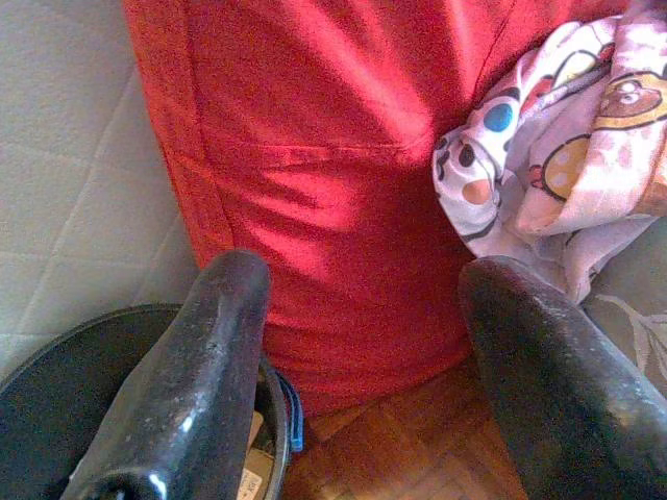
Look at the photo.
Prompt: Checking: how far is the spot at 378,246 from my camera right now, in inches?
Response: I'd estimate 17.6 inches.

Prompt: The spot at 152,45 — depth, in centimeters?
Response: Estimated at 25.3 centimeters.

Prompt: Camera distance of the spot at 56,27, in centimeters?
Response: Estimated at 30.8 centimeters.

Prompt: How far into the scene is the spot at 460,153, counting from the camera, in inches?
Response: It's 15.3 inches away.

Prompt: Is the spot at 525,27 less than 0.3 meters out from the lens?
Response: no

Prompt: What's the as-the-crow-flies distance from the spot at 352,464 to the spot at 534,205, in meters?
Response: Looks like 0.452 meters.

